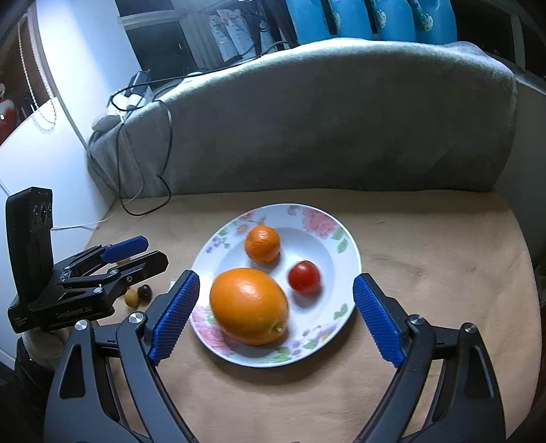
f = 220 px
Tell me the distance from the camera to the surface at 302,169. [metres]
0.283 m
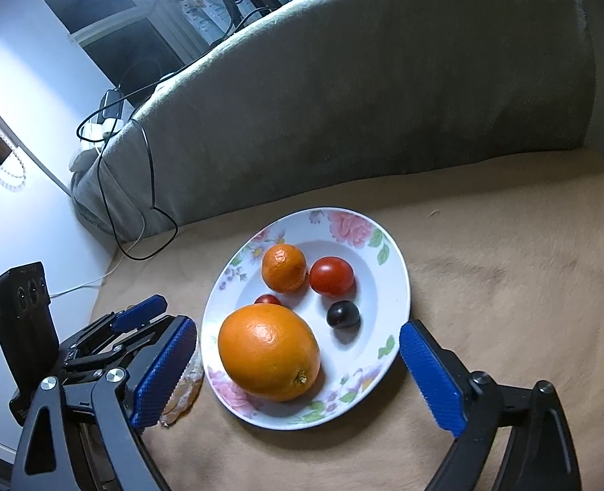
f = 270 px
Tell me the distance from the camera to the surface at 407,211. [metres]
0.221 m
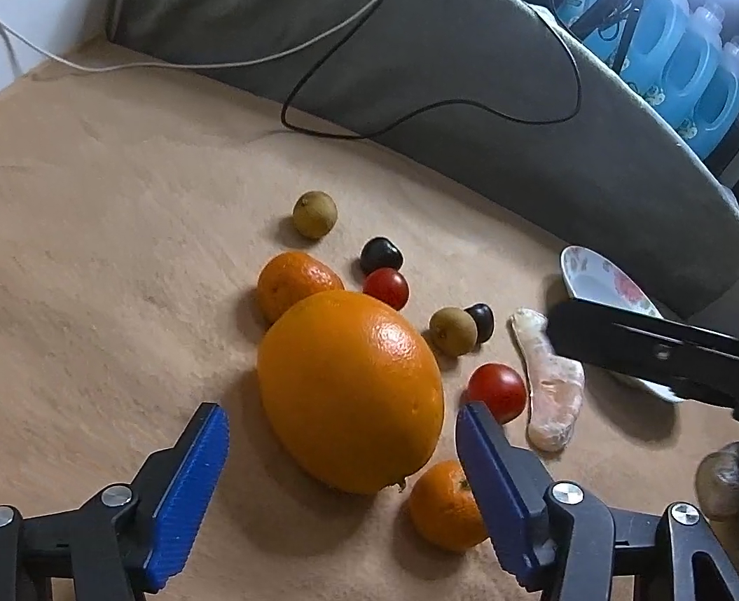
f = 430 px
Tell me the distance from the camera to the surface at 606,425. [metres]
0.266 m
